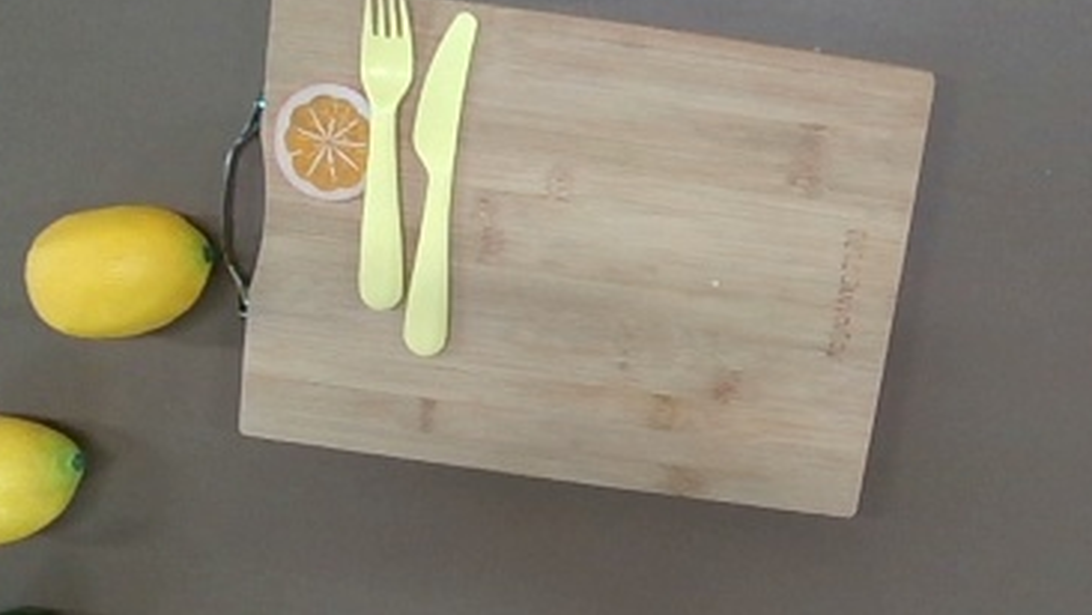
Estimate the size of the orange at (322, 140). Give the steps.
Actual size ≈ 5.6 cm
Edge pixels: (322, 85), (322, 198)
Size in pixels = 198 − 85 = 113 px
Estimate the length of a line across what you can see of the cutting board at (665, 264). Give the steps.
Actual size ≈ 32.4 cm
Edge pixels: (266, 203), (894, 300)
Size in pixels = √((894 − 266)² + (300 − 203)²) = 635 px
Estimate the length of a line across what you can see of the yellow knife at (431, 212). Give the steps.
Actual size ≈ 16.9 cm
Edge pixels: (418, 353), (450, 21)
Size in pixels = √((450 − 418)² + (353 − 21)²) = 334 px
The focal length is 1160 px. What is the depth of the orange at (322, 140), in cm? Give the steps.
Distance from the camera = focal length × actual size ÷ size in pixels = 1160 × 5.6 ÷ 113 = 57.5 cm
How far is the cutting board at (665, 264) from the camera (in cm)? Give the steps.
Distance from the camera = focal length × actual size ÷ size in pixels = 1160 × 32.4 ÷ 635 = 59.2 cm
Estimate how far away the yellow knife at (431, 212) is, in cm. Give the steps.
Distance from the camera = focal length × actual size ÷ size in pixels = 1160 × 16.9 ÷ 334 = 58.7 cm
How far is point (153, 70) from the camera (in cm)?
58.3
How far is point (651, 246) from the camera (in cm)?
59.1
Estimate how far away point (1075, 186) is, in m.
0.599
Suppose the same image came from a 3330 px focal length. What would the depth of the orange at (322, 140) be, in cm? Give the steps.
Distance from the camera = focal length × actual size ÷ size in pixels = 3330 × 5.6 ÷ 113 = 165.0 cm
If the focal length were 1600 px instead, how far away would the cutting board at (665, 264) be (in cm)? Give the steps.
Distance from the camera = focal length × actual size ÷ size in pixels = 1600 × 32.4 ÷ 635 = 81.6 cm
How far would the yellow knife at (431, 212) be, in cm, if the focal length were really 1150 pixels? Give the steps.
Distance from the camera = focal length × actual size ÷ size in pixels = 1150 × 16.9 ÷ 334 = 58.2 cm
